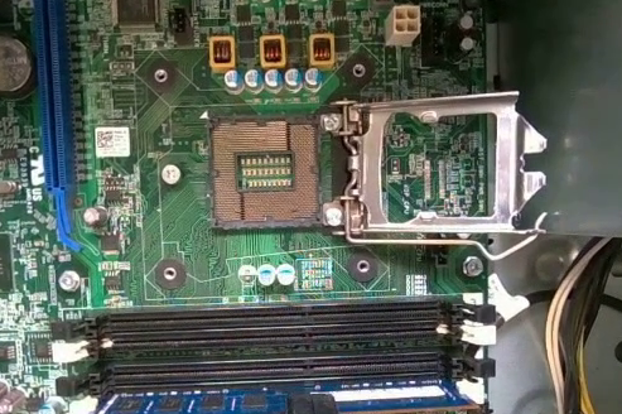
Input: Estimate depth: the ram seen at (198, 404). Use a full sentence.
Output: Looking through the camera, the ram seen at (198, 404) is about 18.2 cm away.
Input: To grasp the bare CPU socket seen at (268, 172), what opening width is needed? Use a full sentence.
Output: The width of the bare CPU socket seen at (268, 172) is 4.0 cm.
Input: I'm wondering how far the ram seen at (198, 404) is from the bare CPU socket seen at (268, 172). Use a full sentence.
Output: A string stretched from the bare CPU socket seen at (268, 172) to the ram seen at (198, 404) would measure 9.0 cm.
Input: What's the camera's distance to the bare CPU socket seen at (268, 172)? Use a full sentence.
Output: The z-distance from the camera to the bare CPU socket seen at (268, 172) is 19.1 cm.
